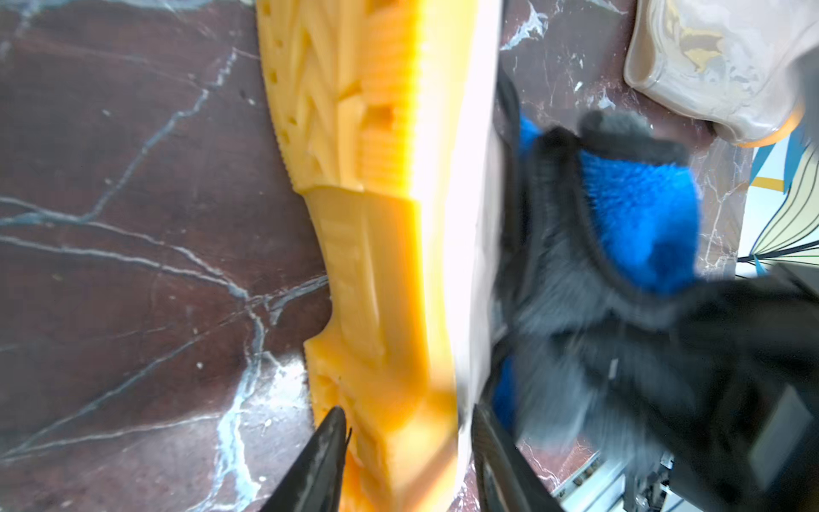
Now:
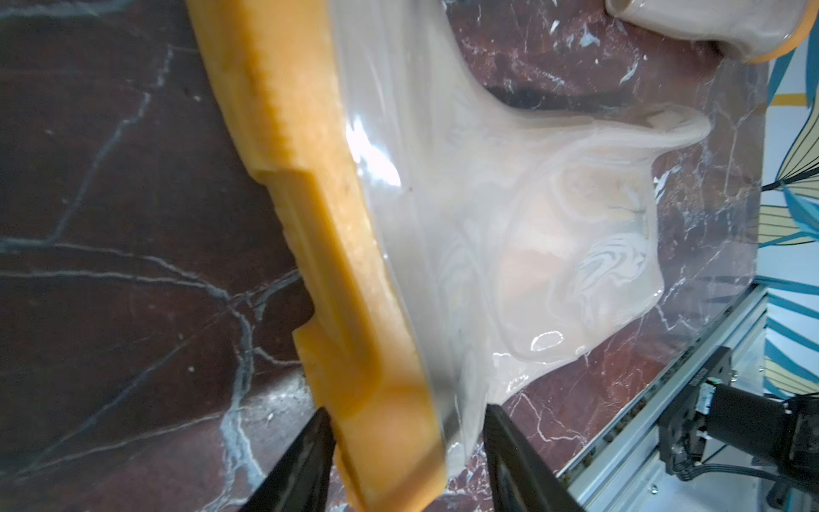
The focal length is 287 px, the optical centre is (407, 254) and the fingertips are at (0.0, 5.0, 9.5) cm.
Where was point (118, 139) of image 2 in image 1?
[170, 129]
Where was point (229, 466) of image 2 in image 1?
[219, 470]
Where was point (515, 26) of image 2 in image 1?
[544, 81]
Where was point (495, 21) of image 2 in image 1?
[528, 73]
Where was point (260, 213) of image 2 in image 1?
[292, 220]
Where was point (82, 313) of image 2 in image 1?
[103, 295]
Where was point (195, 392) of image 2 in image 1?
[199, 389]
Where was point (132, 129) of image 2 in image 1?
[185, 122]
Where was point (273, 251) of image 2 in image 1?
[297, 258]
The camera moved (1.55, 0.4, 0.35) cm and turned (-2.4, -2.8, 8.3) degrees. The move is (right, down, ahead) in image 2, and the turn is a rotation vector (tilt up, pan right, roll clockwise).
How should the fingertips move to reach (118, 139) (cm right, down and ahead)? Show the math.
Match in image 1: (170, 129)
Lens distortion: small
Corrected for the turn = (170, 129) rotated by (2.4, 2.8, -8.3) degrees = (173, 154)
Disparity in x = 173 - 118 = 55 px
Pixels from centre = 173 - 407 = -234 px
Depth = (focal length × move right - pixels from centre × move ahead) / disparity = (287 × 1.55 - (-234) × 0.35) / 55 = (444.85 - (-81.9)) / 55 = 526.75 / 55 = 9.6 cm
Right of the camera ≈ -9.7 cm
Down from the camera ≈ -3.6 cm
From the fingertips = (right, down, depth) - fingertips = (-9.7, -3.6, 9.6) - (0.0, 5.0, 9.5) = (-9.7, -8.6, 0.1) cm
Between the fingers? no
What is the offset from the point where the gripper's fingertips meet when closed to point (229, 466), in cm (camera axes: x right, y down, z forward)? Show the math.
Match in image 1: (219, 470)
Lens distortion: small
Corrected for the turn = (219, 470) rotated by (2.4, 2.8, -8.3) degrees = (274, 469)
Disparity in x = 274 - 229 = 45 px
Pixels from centre = 274 - 407 = -133 px
Depth = (focal length × move right - pixels from centre × move ahead) / disparity = (287 × 1.55 - (-133) × 0.35) / 45 = (444.85 - (-46.55)) / 45 = 491.4 / 45 = 10.9 cm
Right of the camera ≈ -6.8 cm
Down from the camera ≈ 7.6 cm
From the fingertips = (right, down, depth) - fingertips = (-6.8, 7.6, 10.9) - (0.0, 5.0, 9.5) = (-6.8, 2.6, 1.4) cm
Between the fingers? no
